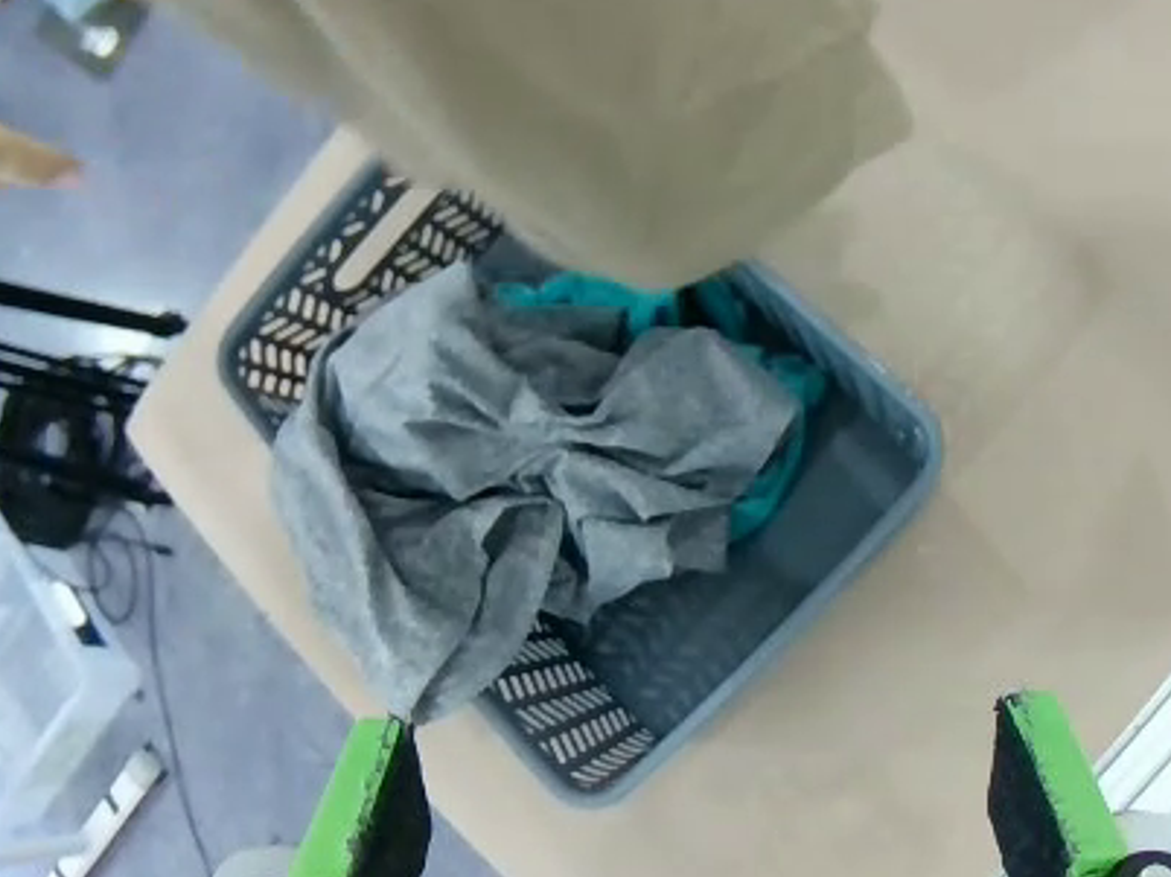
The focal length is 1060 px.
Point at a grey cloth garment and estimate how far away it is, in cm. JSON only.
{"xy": [490, 470], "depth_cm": 45.3}
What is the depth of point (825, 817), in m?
0.512
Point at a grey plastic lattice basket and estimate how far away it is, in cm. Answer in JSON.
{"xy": [598, 697], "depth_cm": 53.3}
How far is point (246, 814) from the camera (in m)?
1.587
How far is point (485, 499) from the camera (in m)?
0.462
